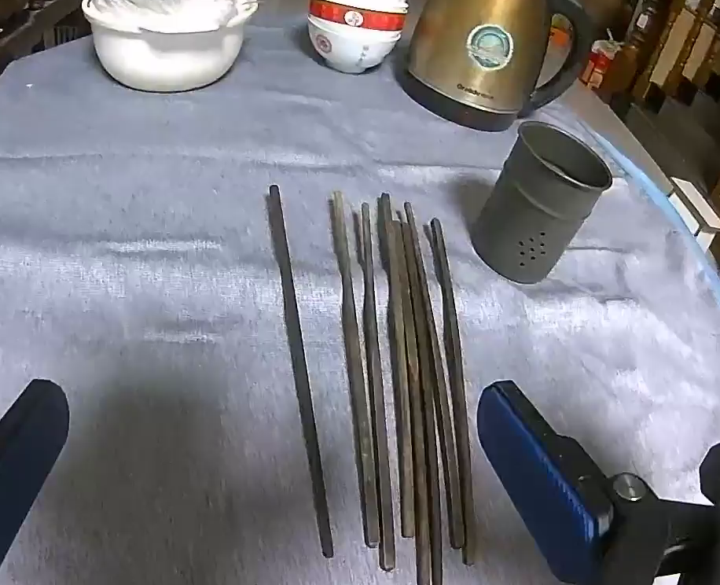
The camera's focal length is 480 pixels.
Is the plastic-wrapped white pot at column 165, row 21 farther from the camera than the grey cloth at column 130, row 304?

yes

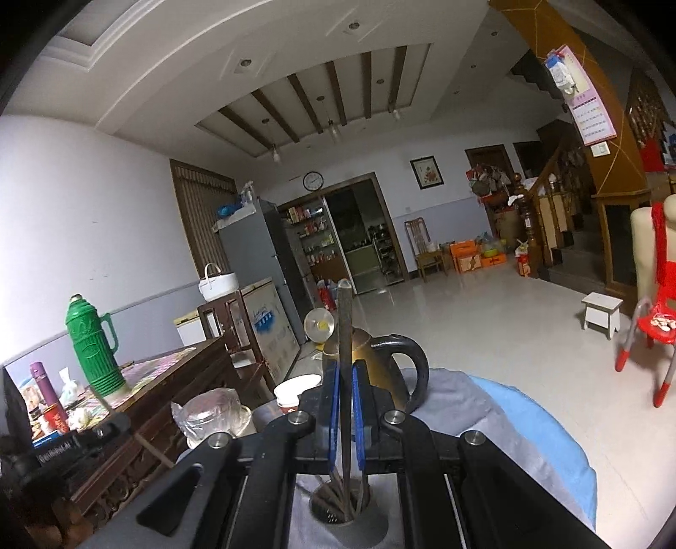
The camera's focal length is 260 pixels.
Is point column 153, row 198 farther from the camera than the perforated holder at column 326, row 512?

yes

